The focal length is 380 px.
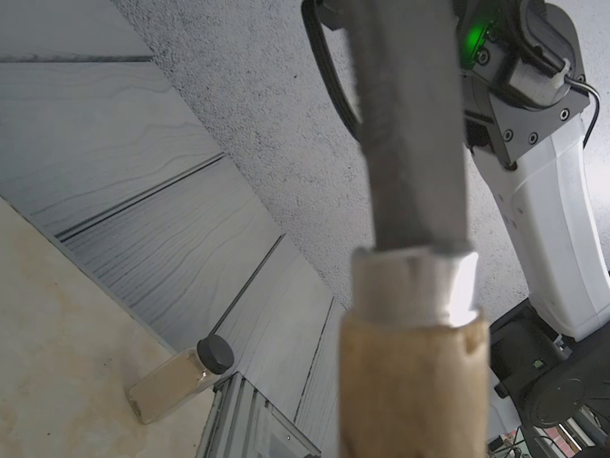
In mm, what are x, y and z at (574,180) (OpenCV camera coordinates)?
(162, -29, 205)

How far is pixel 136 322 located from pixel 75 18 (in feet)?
1.093

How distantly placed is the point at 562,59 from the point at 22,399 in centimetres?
46.6

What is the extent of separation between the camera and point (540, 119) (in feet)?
0.652

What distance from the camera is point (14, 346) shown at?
397 mm

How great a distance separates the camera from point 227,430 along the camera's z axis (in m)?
0.540

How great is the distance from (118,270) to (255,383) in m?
0.262

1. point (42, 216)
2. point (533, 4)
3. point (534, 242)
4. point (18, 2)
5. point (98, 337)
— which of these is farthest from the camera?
point (42, 216)

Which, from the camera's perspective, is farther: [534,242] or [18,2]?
[18,2]

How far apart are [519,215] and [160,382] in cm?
40.5

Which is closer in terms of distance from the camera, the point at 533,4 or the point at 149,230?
the point at 533,4

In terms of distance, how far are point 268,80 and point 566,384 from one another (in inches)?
18.80

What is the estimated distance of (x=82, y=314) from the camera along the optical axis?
0.482m

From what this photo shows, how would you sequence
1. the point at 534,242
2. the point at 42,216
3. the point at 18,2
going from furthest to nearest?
1. the point at 42,216
2. the point at 18,2
3. the point at 534,242

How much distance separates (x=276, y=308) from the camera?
0.629 meters

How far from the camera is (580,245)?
0.708 feet

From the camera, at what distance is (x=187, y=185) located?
577 mm

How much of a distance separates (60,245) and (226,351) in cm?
26.7

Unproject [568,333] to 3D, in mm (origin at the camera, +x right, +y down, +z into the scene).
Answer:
(191, 70, 237)

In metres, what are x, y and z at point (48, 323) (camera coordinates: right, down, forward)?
(-0.249, 0.093, 0.443)

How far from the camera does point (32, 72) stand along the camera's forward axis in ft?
1.772

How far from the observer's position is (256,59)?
1.765ft

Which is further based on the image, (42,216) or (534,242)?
(42,216)
